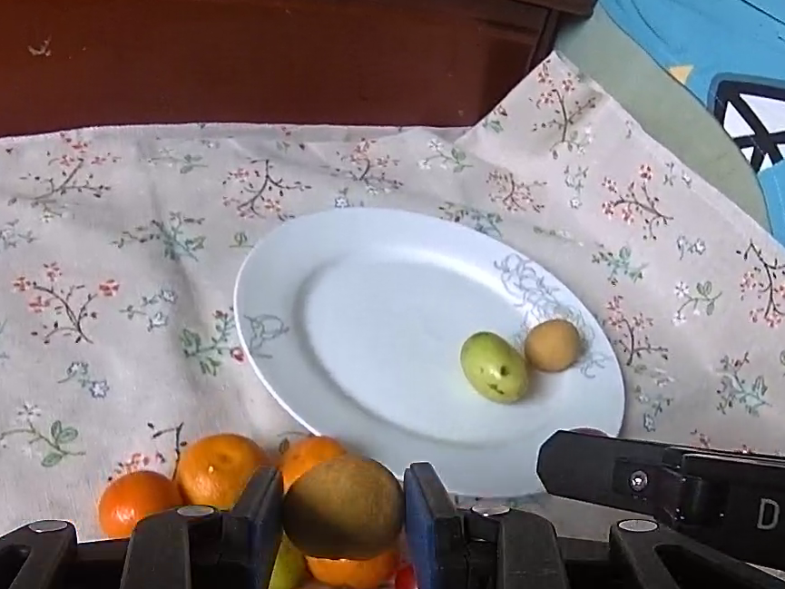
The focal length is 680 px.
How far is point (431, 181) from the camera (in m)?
0.48
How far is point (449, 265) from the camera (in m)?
0.40
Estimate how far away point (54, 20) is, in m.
0.35
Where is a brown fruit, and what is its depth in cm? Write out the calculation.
Location: (345, 508)
Edges: (342, 456), (342, 558)
Size in the image = 558 − 456 = 102 px
Real size ≈ 2.2 cm
Distance from the camera = focal length × real size ÷ size in the image = 680 × 2.2 ÷ 102 = 14.7 cm
